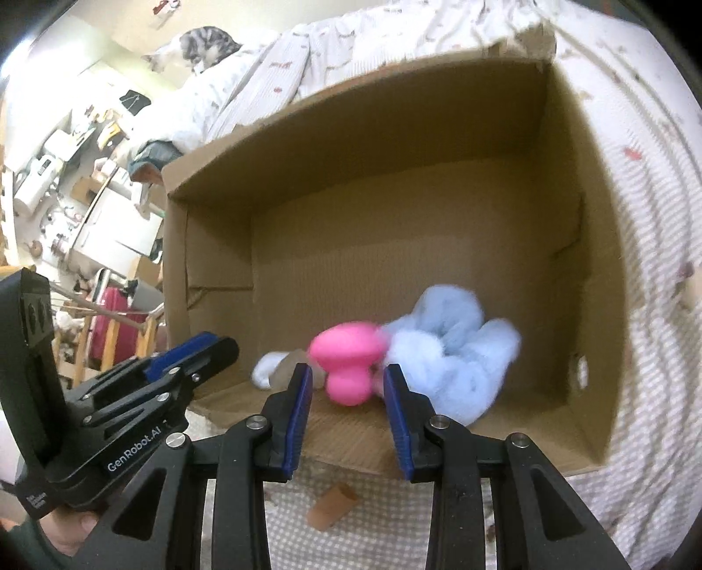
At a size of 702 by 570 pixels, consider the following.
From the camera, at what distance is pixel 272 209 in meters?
0.255

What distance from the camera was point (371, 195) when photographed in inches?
8.10

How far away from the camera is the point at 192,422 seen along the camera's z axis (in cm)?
28.7

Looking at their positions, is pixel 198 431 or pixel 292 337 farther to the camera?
pixel 198 431

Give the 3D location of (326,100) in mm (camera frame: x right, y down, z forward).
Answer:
(-11, -103, 108)

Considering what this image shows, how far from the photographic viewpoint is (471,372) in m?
0.122

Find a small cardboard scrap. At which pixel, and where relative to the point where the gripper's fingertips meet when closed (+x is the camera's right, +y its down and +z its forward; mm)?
(331, 513), offset (-15, 134, 42)

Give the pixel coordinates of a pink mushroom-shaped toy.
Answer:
(346, 364)

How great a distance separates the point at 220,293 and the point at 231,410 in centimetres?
11.2

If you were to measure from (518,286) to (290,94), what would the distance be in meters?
0.651

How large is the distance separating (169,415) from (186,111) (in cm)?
67.4

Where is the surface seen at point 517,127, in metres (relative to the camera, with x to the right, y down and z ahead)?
(0.105, -0.110, 0.116)

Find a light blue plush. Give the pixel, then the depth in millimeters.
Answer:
(456, 346), 138 millimeters

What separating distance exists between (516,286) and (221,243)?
0.830 ft

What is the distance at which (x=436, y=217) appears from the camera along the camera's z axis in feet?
0.602

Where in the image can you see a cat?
[205,44]

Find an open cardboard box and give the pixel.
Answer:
[592, 272]

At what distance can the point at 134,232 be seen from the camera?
75.68 inches

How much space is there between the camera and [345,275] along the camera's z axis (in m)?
0.220

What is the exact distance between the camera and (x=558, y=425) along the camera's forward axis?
4.01 inches

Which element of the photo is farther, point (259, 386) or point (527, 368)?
point (259, 386)

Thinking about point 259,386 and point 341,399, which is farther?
point 259,386
